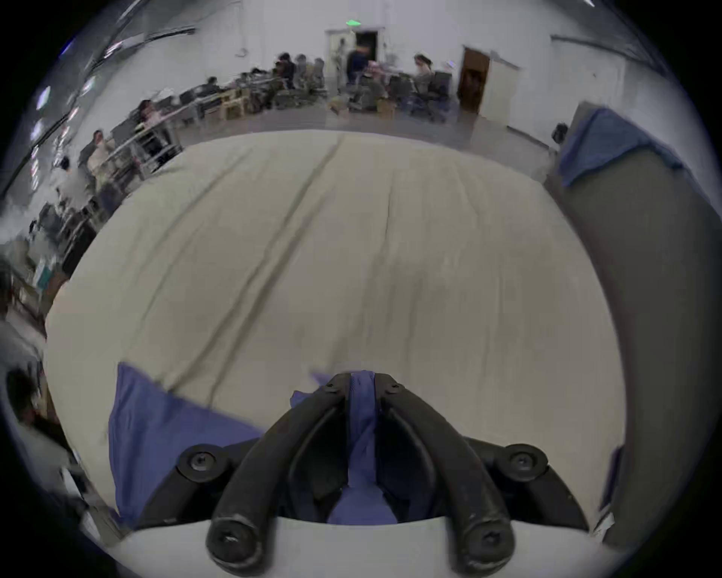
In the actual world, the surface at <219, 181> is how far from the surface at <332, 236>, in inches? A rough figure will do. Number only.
19
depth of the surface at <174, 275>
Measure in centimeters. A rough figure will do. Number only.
34
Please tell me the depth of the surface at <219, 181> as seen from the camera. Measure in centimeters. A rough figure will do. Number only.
53
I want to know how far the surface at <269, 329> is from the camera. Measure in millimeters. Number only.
296
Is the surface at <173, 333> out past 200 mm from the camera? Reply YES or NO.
YES
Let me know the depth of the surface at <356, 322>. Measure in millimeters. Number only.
311
